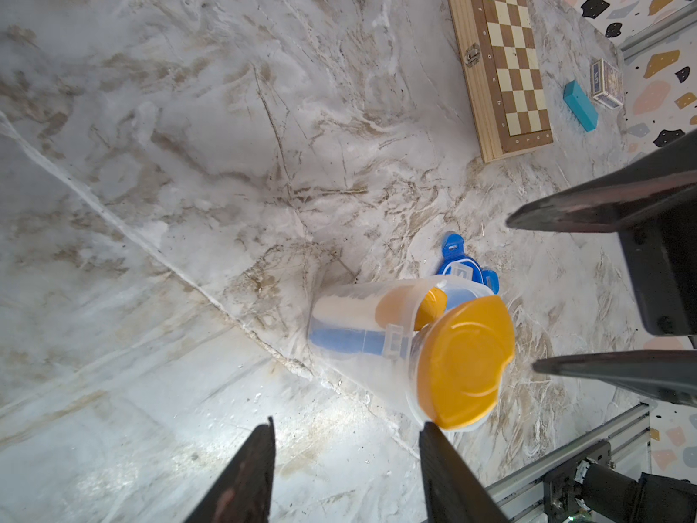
farther object (the spot at (x=126, y=399) | the spot at (x=252, y=180))	The spot at (x=252, y=180)
the spot at (x=330, y=232) camera depth	27.6 cm
the spot at (x=480, y=144) camera range	38.8 cm
distance from the spot at (x=480, y=144) to the spot at (x=252, y=180)	30.1 cm
